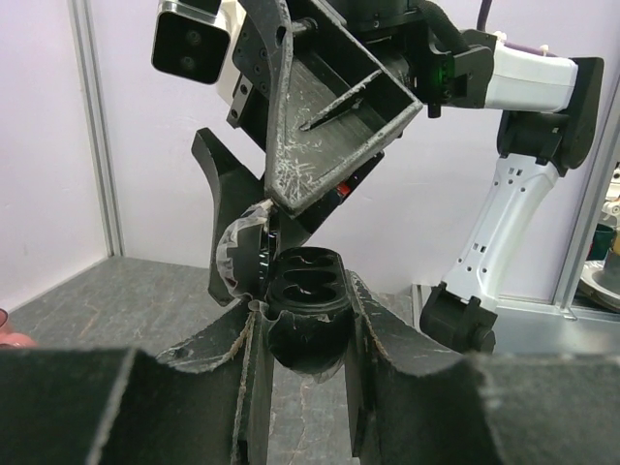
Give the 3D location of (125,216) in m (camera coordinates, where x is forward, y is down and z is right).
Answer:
(0.921, -0.042, -0.464)

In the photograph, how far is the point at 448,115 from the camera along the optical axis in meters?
0.702

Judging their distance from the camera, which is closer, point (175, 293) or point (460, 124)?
point (460, 124)

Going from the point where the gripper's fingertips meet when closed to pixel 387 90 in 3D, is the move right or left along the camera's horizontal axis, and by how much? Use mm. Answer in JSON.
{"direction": "right", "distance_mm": 32}

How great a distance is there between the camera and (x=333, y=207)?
0.223 meters

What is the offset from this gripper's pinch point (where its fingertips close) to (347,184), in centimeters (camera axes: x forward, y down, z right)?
(7.2, -4.7, 2.0)

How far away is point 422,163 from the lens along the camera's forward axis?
0.739 meters

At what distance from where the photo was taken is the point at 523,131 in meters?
0.450

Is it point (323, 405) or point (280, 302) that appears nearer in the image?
point (280, 302)

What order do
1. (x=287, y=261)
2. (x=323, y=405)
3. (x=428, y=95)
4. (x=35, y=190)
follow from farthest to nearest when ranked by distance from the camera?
1. (x=35, y=190)
2. (x=323, y=405)
3. (x=428, y=95)
4. (x=287, y=261)

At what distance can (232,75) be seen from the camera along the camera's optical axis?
0.238 m

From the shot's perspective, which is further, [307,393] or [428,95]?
[307,393]

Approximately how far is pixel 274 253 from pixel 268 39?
0.324 feet

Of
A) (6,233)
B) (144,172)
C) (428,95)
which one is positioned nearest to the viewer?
(428,95)

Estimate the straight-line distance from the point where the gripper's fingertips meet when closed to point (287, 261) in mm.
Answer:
14

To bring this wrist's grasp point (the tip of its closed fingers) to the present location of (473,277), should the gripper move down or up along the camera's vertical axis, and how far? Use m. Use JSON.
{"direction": "down", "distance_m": 0.035}

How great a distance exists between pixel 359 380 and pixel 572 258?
0.800 meters

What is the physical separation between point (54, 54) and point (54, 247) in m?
0.385

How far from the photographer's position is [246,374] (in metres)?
0.071

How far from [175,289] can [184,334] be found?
0.552 ft

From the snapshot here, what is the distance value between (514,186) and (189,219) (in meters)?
0.687

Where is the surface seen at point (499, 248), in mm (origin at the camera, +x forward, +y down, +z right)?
(459, 18, 223)

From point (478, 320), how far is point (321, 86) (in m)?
0.391

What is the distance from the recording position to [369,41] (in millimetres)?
253

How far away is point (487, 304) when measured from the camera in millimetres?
458

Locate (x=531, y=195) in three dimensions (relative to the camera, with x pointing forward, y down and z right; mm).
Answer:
(448, -46, 257)

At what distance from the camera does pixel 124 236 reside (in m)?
0.940
